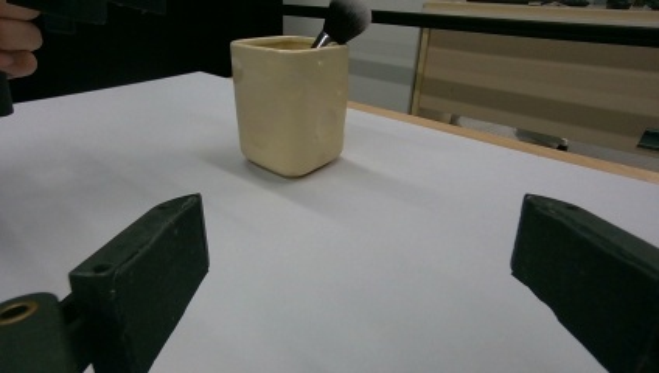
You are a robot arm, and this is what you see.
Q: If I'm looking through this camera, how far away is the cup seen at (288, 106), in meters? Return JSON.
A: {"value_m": 0.263}
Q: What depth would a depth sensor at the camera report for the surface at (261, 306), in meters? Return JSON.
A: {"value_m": 0.182}
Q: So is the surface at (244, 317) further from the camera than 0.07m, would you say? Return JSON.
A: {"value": true}
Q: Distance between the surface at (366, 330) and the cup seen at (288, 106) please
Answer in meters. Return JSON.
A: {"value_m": 0.171}
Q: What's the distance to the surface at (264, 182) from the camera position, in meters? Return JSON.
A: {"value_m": 0.298}
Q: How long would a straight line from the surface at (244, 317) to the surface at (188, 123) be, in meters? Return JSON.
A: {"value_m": 0.317}
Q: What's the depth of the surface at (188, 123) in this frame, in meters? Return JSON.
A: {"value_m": 0.423}
